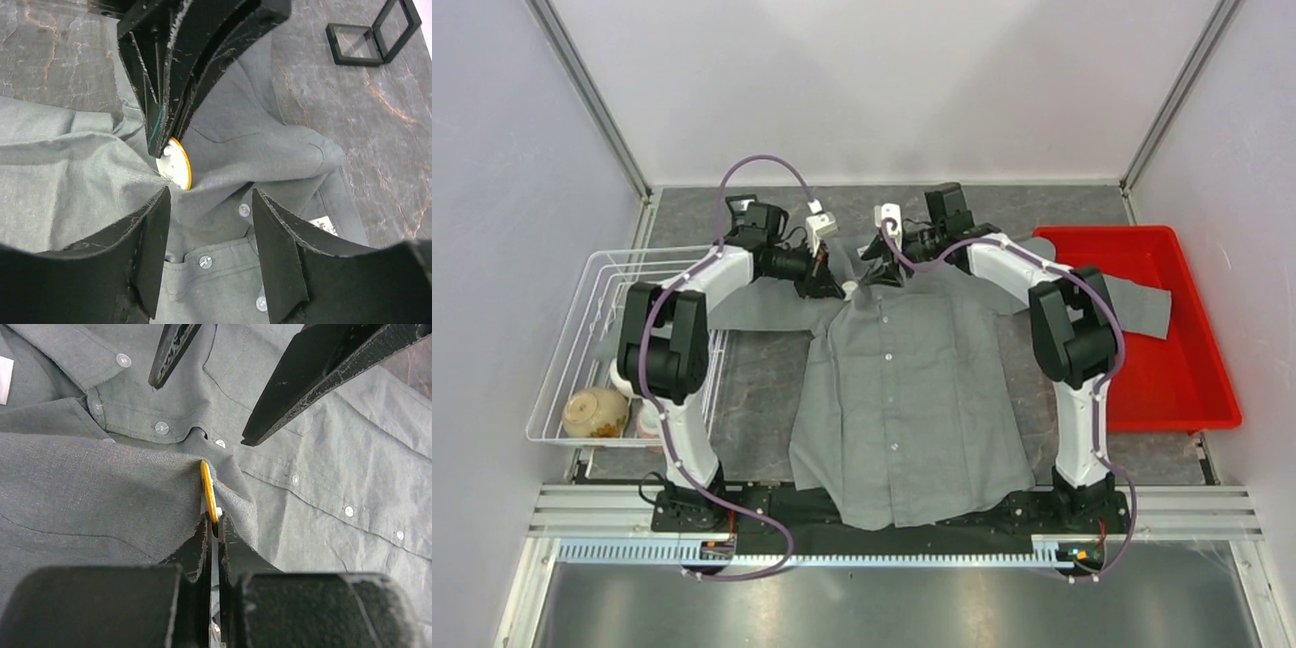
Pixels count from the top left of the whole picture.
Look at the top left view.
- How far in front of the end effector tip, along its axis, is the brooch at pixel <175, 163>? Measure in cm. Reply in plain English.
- In the gripper's forward direction, the gap from the tips to the brooch at pixel <175, 163> measures 3.4 cm.
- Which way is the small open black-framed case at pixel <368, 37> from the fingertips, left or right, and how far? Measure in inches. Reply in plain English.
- The arm's lateral step to align the jaws with the small open black-framed case at pixel <368, 37> is 9.1 in to the right.
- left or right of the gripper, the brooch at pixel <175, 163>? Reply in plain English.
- The lateral correction needed for the brooch at pixel <175, 163> is to the left.
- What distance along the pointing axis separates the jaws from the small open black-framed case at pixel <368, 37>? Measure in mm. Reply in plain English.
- In the pointing direction, the distance still to close between the jaws and the small open black-framed case at pixel <368, 37> is 309 mm.
